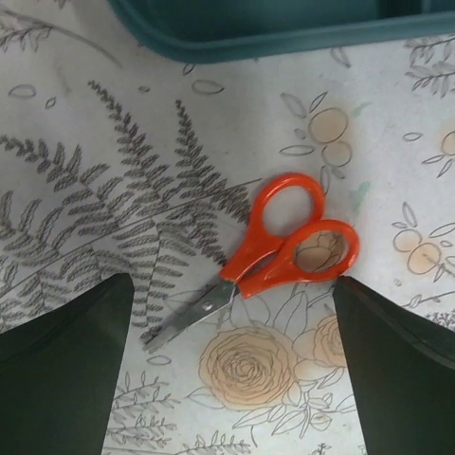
(1) Quick check: fingertips to the tray at (195,30), along the approach axis, how far?
A) 4 centimetres B) 8 centimetres
Solution: A
(2) For the tray at (195,30), what's the left/right correction for the gripper? Round it.
Solution: left by 1 centimetre
